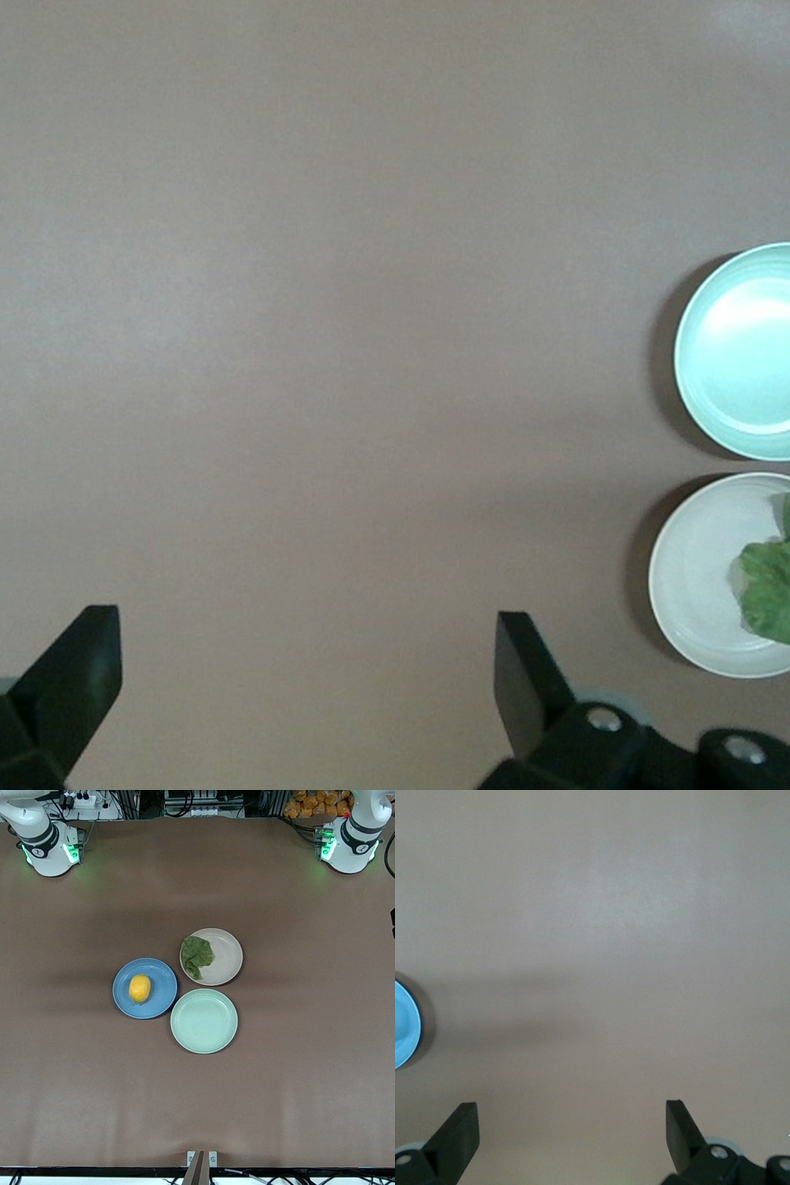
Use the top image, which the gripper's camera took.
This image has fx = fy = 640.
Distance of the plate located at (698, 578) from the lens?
63.1 centimetres, roughly.
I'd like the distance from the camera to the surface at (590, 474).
I'd say 62.1 centimetres.
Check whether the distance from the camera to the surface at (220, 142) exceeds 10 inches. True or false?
True.
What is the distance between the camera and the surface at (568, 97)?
Around 59.4 centimetres.
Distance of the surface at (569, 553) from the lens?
Somewhere near 62.4 centimetres.
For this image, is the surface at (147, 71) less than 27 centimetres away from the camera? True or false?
False.
